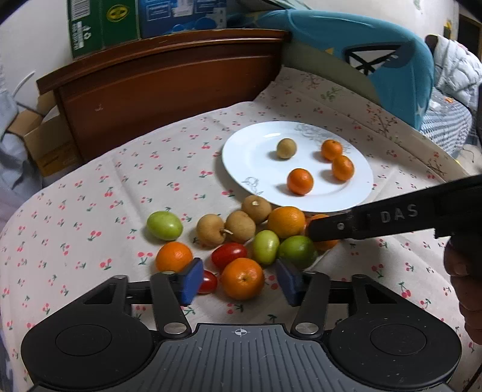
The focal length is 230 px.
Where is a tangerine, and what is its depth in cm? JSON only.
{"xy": [300, 178], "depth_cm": 23.3}
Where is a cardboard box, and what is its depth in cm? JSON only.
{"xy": [59, 142], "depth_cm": 38.2}
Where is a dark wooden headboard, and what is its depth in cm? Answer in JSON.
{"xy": [116, 94], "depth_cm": 30.6}
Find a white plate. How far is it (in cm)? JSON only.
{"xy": [250, 159], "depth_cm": 29.1}
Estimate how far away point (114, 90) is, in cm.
29.8
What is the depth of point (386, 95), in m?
0.267
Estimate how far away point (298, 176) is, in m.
0.234
